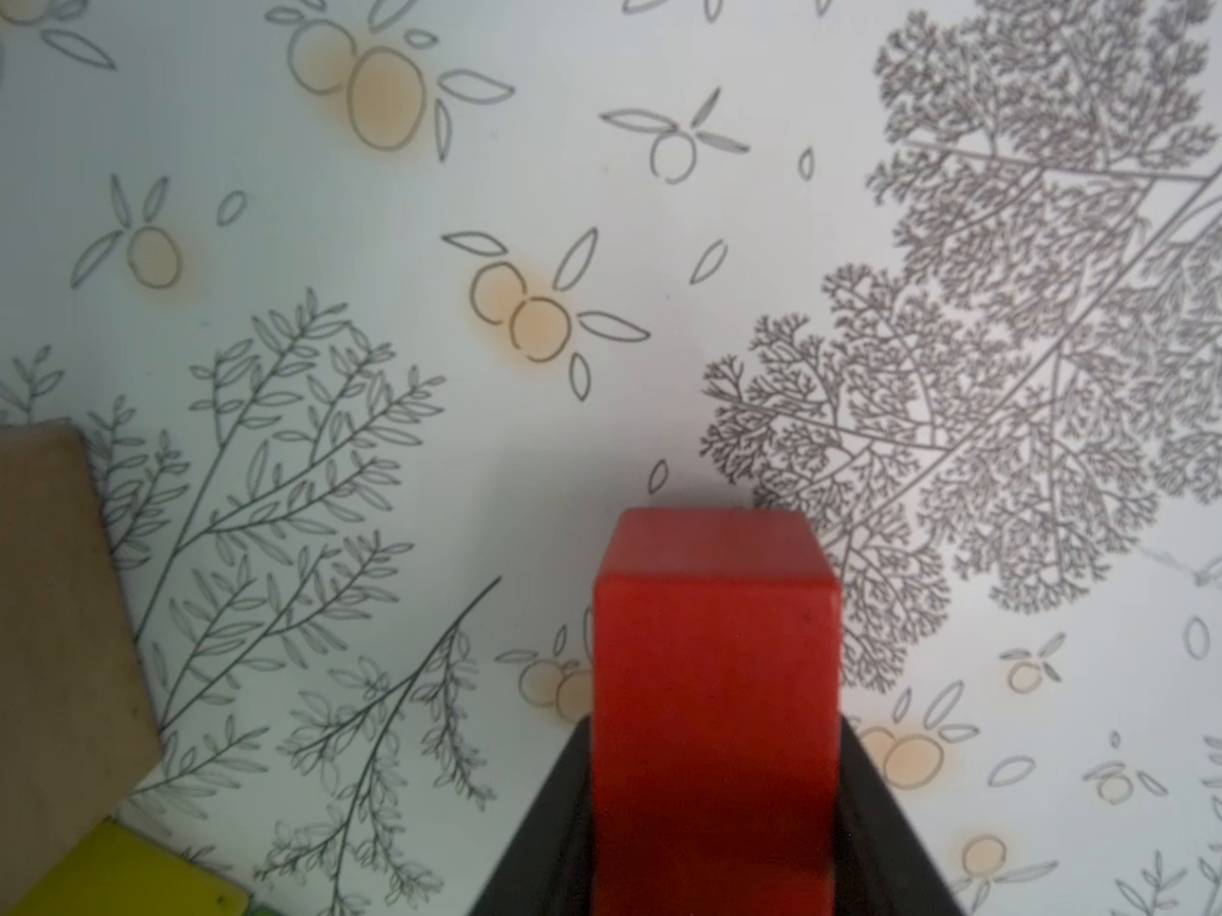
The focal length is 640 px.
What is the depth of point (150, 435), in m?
0.10
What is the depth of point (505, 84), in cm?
9.1
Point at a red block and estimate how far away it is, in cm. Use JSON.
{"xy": [721, 607], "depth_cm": 7.5}
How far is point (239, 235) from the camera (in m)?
0.10
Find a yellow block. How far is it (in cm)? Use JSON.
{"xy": [125, 896], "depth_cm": 11.1}
